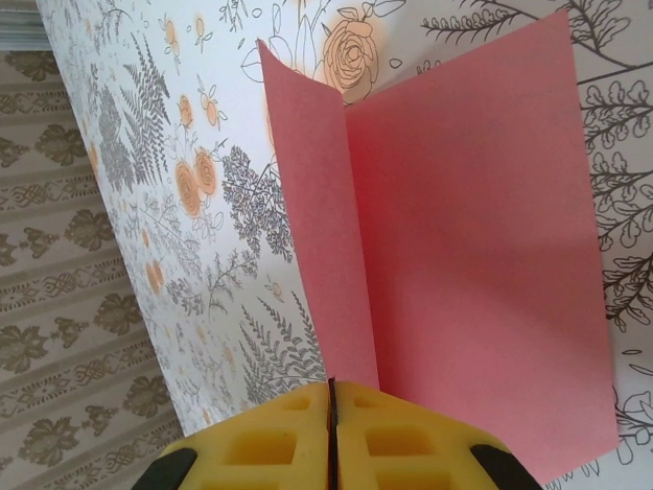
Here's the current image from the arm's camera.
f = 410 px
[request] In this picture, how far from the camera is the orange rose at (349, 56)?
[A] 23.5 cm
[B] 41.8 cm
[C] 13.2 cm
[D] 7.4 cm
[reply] C
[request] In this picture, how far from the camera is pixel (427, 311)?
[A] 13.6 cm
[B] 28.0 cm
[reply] A
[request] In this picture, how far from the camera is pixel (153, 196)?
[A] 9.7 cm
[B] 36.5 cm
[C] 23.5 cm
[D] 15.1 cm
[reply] B
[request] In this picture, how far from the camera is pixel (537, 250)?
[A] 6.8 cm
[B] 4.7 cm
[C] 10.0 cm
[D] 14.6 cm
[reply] C
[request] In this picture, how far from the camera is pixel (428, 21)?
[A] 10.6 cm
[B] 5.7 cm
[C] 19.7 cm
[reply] A
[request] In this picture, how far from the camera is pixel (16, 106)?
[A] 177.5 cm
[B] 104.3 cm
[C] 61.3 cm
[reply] C
